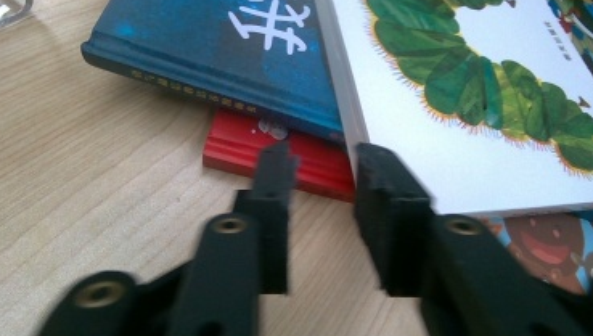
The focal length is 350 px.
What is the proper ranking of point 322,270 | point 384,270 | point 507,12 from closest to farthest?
point 384,270
point 322,270
point 507,12

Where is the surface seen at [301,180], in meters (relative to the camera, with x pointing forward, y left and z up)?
(0.145, -0.002, -0.005)

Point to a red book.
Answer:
[302, 155]

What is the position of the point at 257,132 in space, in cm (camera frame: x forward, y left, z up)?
(14.6, 1.6, 1.5)

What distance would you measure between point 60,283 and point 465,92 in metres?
0.166

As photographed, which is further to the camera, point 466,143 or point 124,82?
point 124,82

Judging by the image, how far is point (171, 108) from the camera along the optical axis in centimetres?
15.1

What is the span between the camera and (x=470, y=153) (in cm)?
11.6

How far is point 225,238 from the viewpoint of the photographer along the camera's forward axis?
6.9cm

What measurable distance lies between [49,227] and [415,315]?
14.4 centimetres

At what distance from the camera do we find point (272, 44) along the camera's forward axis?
14.3cm

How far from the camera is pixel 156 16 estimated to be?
13.3cm

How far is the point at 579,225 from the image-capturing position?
159mm

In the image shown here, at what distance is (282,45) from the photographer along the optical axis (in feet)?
0.471

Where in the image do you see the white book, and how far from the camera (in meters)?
(465, 95), 0.141 meters

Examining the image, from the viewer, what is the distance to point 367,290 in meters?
0.143

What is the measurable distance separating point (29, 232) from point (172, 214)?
0.157 feet

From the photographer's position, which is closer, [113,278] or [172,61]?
[113,278]

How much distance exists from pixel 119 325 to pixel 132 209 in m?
0.086
